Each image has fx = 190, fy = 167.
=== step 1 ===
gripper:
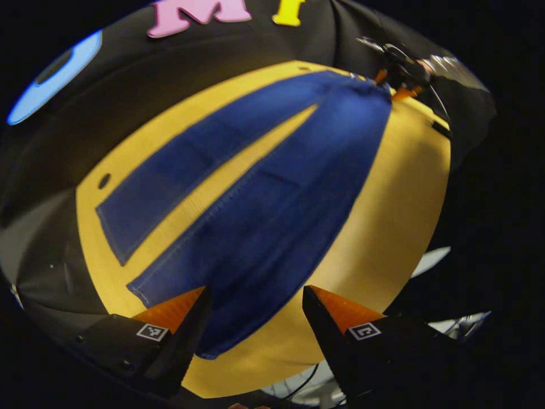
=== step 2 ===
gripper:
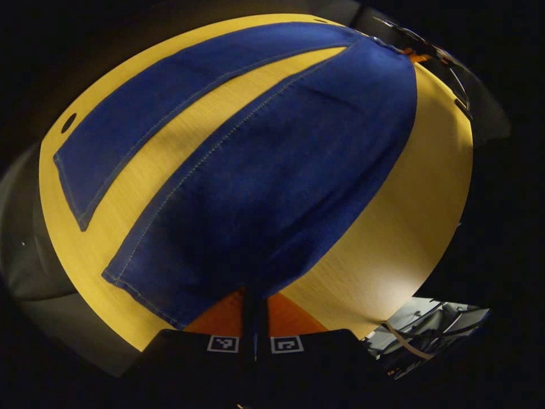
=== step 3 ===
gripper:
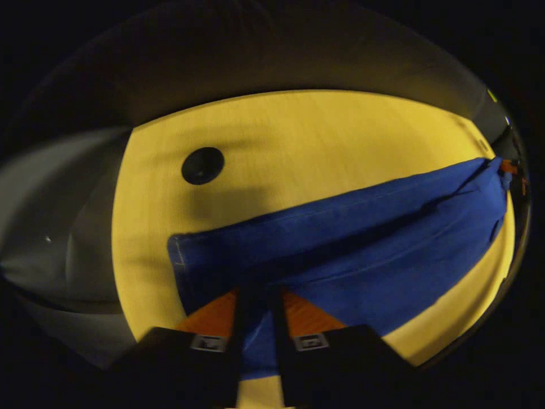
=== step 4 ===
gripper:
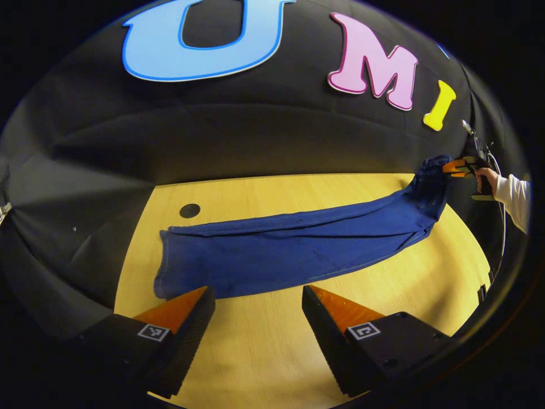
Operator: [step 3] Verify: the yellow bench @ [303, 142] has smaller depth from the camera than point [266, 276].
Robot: Nope.
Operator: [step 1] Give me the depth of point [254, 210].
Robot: 23.8cm.
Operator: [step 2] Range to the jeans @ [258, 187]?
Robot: 14.6cm.
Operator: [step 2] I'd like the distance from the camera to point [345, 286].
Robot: 13.4cm.
